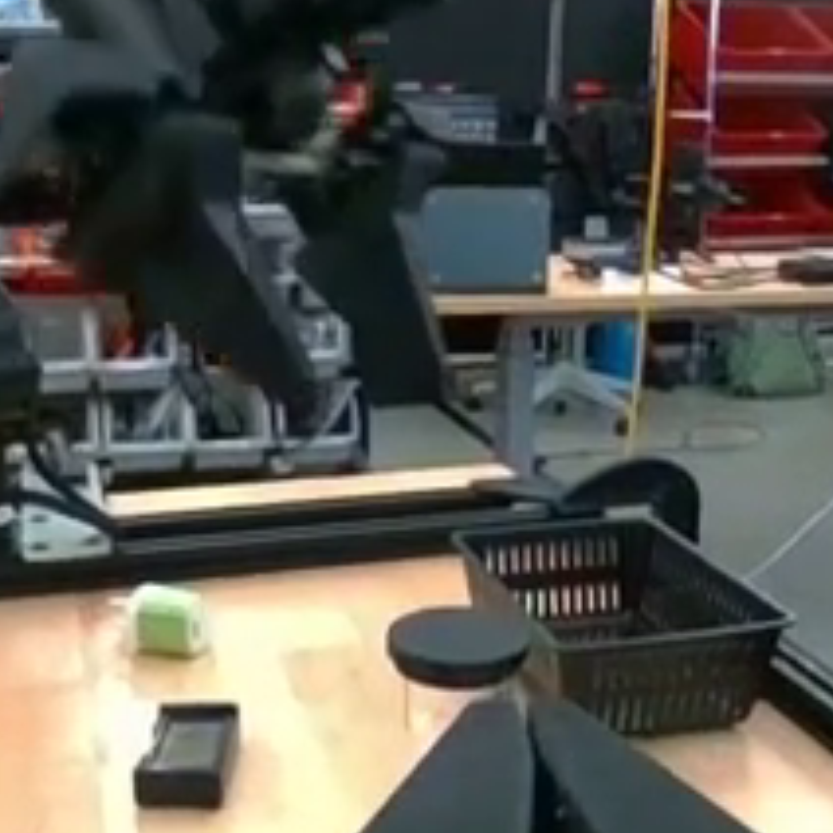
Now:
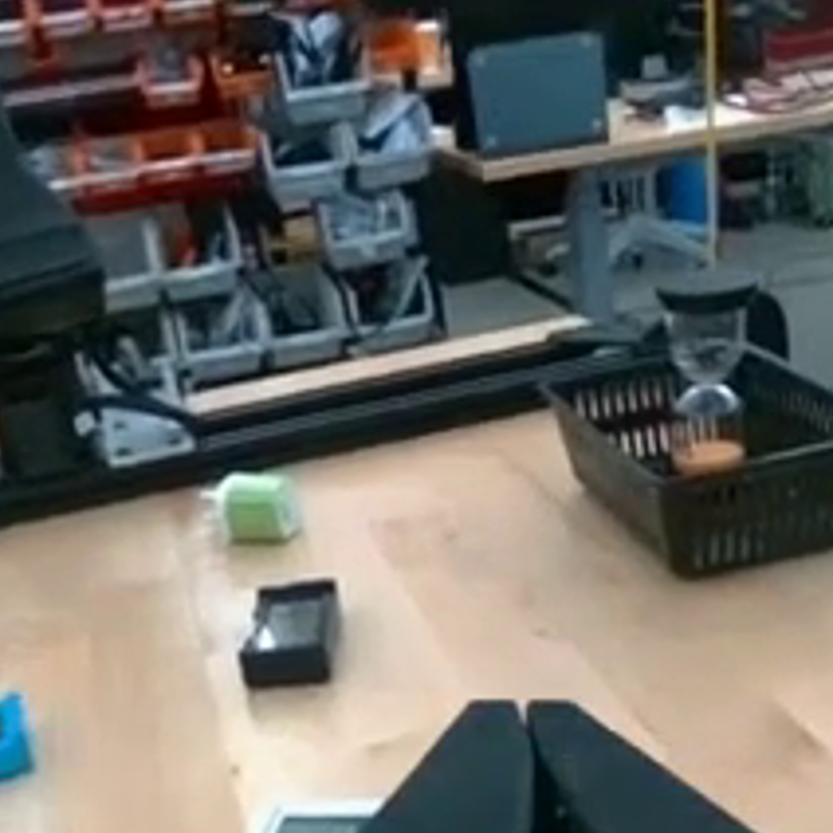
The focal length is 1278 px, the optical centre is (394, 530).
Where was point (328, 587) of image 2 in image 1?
[230, 711]
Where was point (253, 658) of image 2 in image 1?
[147, 776]
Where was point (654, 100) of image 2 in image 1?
[593, 260]
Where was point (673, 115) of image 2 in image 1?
[610, 277]
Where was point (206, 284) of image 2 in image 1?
[138, 378]
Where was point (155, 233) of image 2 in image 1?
[94, 322]
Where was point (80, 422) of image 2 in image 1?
[0, 512]
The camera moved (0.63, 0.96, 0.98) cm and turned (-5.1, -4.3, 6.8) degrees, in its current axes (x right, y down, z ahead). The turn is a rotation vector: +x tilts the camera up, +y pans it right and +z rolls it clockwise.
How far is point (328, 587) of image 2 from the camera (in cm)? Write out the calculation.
In image 1: (230, 711)
Lens distortion: small
Corrected for the turn = (230, 711) rotated by (5.1, 4.3, -6.8) degrees = (343, 608)
Disparity in y = 608 - 587 = 21 px
Pixels from centre = 608 - 530 = 78 px
Depth = (focal length * move down - pixels from centre * move ahead) / disparity = (1278 * 0.96 - 78 * 0.98) / 21 = (1226.88 - 76.44) / 21 = 1150.44 / 21 = 54.8 cm
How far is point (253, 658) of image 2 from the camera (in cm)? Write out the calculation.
In image 1: (147, 776)
Lens distortion: small
Corrected for the turn = (147, 776) rotated by (5.1, 4.3, -6.8) degrees = (271, 679)
Disparity in y = 679 - 658 = 21 px
Pixels from centre = 679 - 530 = 149 px
Depth = (focal length * move down - pixels from centre * move ahead) / disparity = (1278 * 0.96 - 149 * 0.98) / 21 = (1226.88 - 146.02) / 21 = 1080.86 / 21 = 51.5 cm
